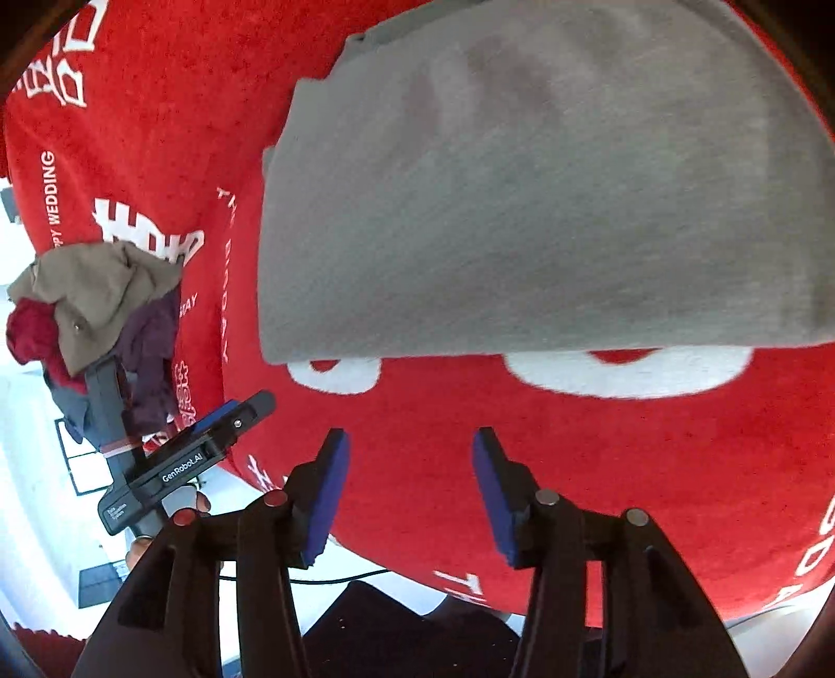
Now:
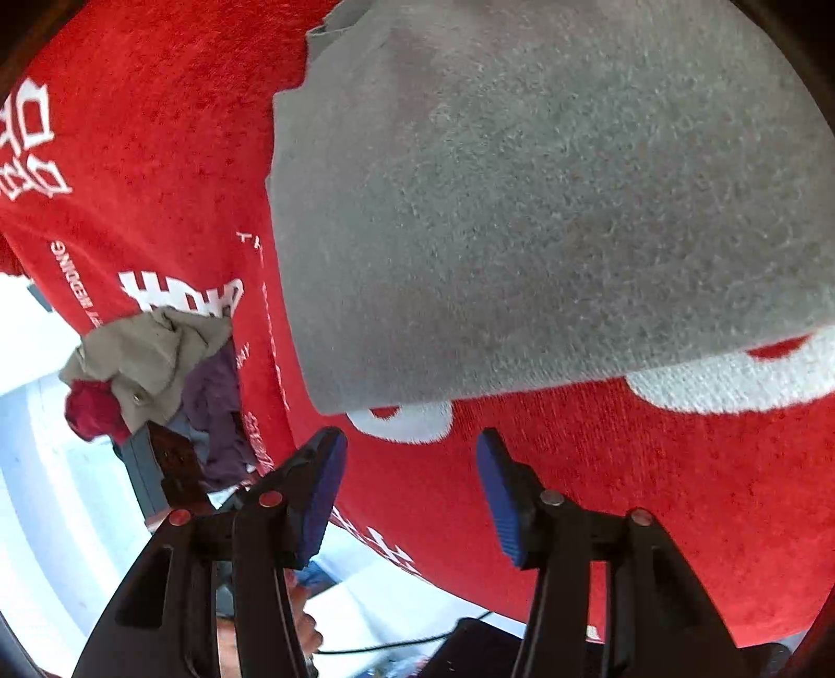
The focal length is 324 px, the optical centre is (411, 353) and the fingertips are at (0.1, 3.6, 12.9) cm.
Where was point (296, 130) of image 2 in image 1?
[308, 117]
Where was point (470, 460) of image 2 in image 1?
[391, 416]
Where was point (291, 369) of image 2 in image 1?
[246, 323]
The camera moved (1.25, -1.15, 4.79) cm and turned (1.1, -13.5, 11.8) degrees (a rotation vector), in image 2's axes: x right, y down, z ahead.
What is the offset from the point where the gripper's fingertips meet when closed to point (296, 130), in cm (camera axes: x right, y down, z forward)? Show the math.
In image 1: (308, 117)
Lens distortion: too large to triangulate
Estimated depth ≈ 17.5 cm
Right of the camera ≈ -8.0 cm
Down from the camera ≈ -15.5 cm
From the fingertips = (right, down, depth) - fingertips = (-8.0, -15.5, 17.5) - (0.1, 3.6, 12.9) = (-8.1, -19.1, 4.6) cm
Would closing now pinch that exact spot? no
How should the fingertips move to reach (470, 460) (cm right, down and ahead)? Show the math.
In image 1: (391, 416)
Lens distortion: too large to triangulate
Estimated depth ≈ 16.7 cm
Right of the camera ≈ 3.2 cm
Down from the camera ≈ 5.8 cm
From the fingertips = (right, down, depth) - fingertips = (3.2, 5.8, 16.7) - (0.1, 3.6, 12.9) = (3.1, 2.2, 3.8) cm
Would closing now pinch that exact spot? no
